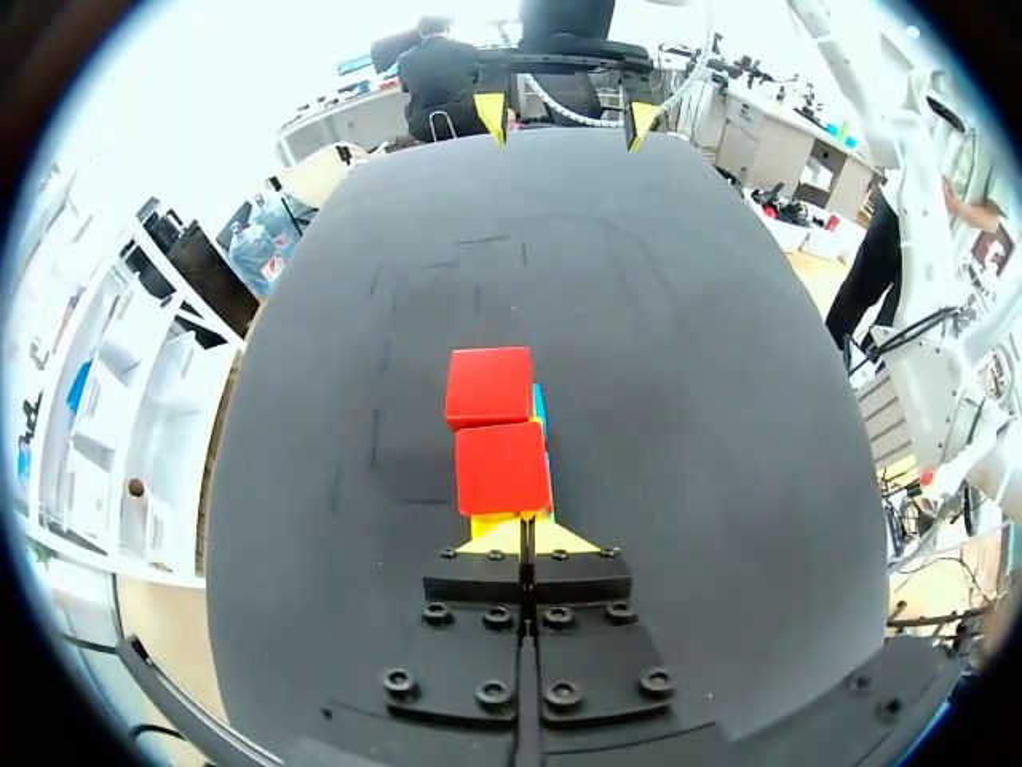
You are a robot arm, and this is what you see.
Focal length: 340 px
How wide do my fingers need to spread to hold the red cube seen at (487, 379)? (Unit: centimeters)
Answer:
3.1 cm.
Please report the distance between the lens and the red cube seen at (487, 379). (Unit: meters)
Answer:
0.124 m.
